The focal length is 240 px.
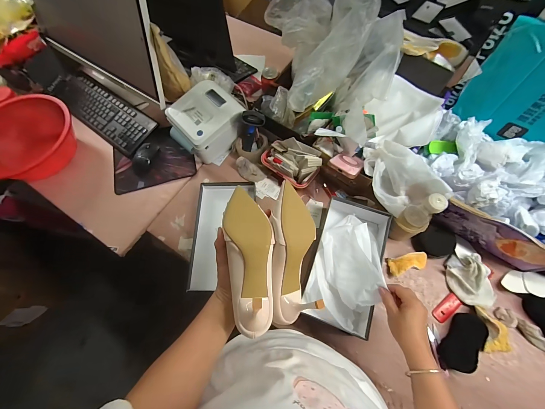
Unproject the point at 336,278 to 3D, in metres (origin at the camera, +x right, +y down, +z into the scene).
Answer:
(0.153, 0.176, 0.573)

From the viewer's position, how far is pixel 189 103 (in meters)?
0.702

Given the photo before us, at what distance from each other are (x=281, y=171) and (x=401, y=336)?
0.458 metres

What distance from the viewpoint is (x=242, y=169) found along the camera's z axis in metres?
0.740

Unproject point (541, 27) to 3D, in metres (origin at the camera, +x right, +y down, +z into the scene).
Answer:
(0.528, -0.347, 0.471)

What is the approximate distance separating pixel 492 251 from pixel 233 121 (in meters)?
0.771

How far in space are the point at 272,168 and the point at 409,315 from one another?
1.551 ft

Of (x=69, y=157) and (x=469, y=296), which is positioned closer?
(x=469, y=296)

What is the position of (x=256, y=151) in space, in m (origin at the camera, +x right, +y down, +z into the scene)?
(-0.051, -0.163, 0.746)

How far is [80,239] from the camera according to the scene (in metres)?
1.276

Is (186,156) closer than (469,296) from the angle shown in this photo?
No

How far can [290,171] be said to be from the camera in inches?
27.10

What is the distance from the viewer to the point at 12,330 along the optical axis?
1.107 metres

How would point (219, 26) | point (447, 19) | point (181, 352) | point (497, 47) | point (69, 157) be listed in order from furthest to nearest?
point (447, 19) > point (69, 157) > point (219, 26) > point (497, 47) > point (181, 352)

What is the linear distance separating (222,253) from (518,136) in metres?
0.786

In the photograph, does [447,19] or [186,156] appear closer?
[186,156]

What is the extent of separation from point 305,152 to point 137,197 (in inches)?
20.75

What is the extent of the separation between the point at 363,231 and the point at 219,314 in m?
0.387

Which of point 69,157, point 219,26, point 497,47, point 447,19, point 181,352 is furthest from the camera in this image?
point 447,19

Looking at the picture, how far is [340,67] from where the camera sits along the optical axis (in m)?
0.612

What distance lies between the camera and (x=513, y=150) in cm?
57.8

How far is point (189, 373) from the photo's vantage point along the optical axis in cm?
32.1

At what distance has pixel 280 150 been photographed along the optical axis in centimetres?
68.4
